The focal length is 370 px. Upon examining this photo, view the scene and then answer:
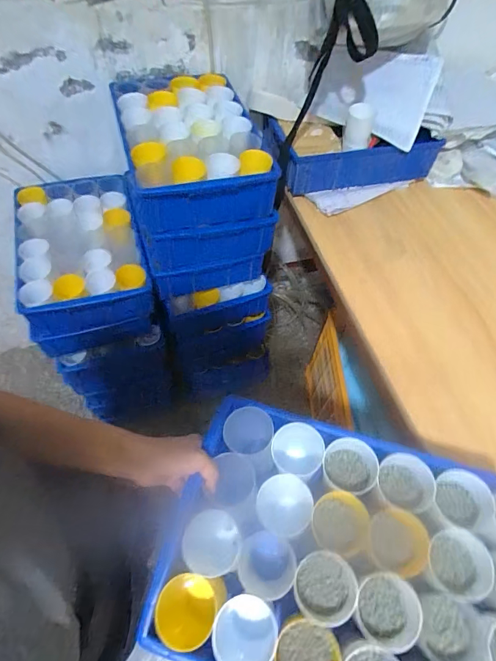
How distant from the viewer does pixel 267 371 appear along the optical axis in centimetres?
121.7

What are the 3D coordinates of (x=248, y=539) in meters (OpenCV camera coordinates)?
(0.001, 0.273, 0.489)

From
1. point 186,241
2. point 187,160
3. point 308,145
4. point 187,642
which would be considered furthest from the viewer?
point 308,145

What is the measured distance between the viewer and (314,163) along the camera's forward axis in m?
0.86

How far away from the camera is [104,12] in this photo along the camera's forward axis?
2.302 feet

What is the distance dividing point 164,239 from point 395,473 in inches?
22.60

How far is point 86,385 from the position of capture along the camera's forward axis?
3.149ft

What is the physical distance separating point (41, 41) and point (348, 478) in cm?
93.5

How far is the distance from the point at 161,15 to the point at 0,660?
3.180 ft

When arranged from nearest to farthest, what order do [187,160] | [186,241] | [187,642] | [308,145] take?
1. [187,642]
2. [187,160]
3. [186,241]
4. [308,145]

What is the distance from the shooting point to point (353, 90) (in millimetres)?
915

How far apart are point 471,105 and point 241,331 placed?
0.80 m

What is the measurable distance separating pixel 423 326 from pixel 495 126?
1.851 feet

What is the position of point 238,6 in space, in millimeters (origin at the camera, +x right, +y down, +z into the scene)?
(-19, -644, 745)

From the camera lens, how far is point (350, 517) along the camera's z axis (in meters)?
0.45

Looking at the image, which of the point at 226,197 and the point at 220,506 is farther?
the point at 226,197

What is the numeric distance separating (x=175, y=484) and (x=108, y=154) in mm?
799

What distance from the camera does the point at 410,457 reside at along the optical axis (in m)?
0.45

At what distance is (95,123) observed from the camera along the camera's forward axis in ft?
2.82

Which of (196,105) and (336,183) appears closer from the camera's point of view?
(196,105)

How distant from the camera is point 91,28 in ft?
2.34

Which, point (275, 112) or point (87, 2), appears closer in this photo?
point (87, 2)

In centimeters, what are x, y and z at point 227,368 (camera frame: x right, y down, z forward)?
(-6.6, 12.2, 120.0)
